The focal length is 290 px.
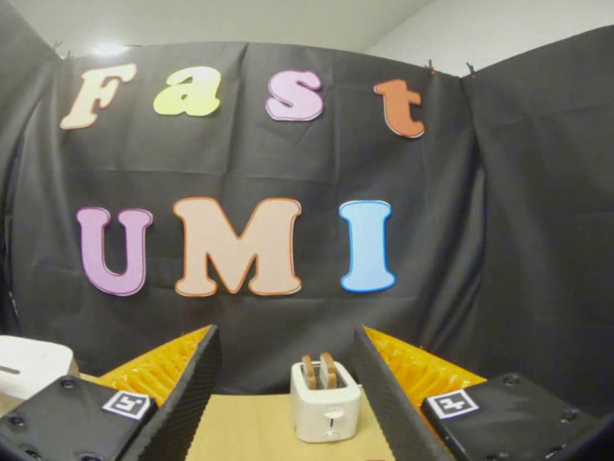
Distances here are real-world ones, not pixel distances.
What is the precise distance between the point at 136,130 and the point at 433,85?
1192 mm

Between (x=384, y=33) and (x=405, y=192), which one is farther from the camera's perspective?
(x=384, y=33)

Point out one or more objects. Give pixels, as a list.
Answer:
- rice cooker (14,368)

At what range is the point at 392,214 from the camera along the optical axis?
0.879 metres

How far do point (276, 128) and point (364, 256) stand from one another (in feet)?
1.724

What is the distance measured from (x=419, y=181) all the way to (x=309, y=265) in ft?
1.613

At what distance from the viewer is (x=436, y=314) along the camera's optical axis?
836mm

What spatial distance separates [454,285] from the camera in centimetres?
85.0

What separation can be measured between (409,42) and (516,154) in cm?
143.9

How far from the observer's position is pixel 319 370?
0.578 m

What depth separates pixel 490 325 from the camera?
792mm

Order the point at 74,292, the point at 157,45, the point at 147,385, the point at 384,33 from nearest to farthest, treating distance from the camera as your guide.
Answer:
the point at 147,385
the point at 74,292
the point at 157,45
the point at 384,33

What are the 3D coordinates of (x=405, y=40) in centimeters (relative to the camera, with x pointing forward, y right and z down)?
(157.7, 76.4, -158.0)

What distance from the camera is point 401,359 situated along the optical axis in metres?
0.115

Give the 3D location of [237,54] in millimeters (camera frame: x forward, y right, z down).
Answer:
(853, -254, -743)

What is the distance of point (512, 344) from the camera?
683 millimetres

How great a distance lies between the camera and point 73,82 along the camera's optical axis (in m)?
0.702

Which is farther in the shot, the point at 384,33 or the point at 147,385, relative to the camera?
the point at 384,33
